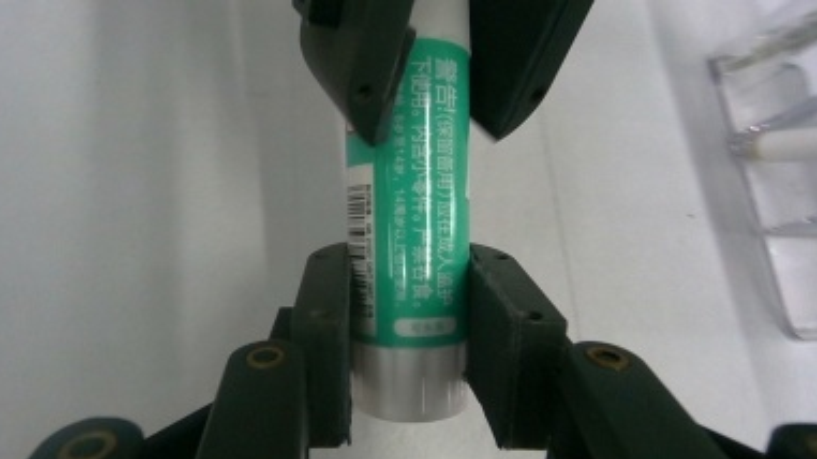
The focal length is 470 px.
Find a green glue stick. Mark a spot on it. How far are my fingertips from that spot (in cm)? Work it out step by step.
Where the fingertips would meet: at (402, 283), depth ≈ 11.2 cm
Green glue stick: at (408, 252), depth ≈ 7.6 cm
Forward = object depth - fingertip depth = 7.6 - 11.2 = -3.6 cm
Right of the fingertips ≈ -0.2 cm
Down from the fingertips ≈ -0.7 cm
Distance = √(forward² + right² + down²) = √((-3.6)² + (-0.2)² + (-0.7)²) = 3.7 cm
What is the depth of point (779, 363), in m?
0.174
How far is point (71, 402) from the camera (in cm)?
11.4
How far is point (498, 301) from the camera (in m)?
0.071
